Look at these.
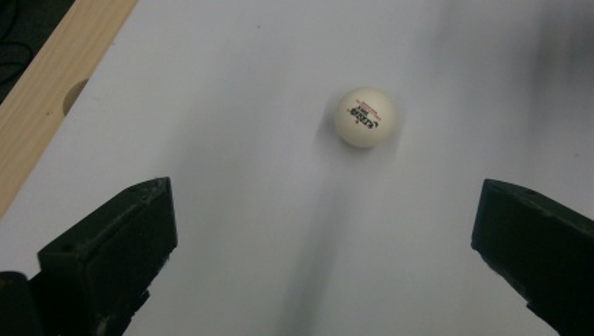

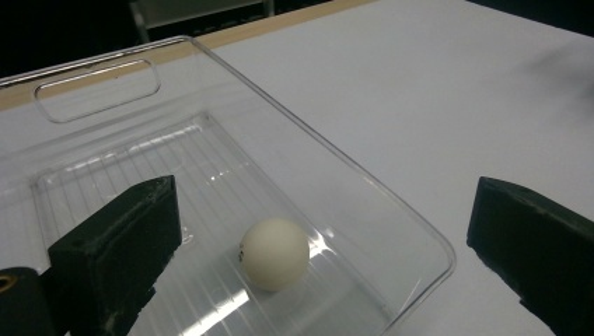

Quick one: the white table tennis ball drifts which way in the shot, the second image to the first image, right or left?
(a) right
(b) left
a
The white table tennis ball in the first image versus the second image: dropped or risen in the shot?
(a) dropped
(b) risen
b
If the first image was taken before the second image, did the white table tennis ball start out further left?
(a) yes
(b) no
b
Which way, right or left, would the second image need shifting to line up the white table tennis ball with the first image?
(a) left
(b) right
b
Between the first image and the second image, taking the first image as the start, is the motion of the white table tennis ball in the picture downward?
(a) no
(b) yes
b
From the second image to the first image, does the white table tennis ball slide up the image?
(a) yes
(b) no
a
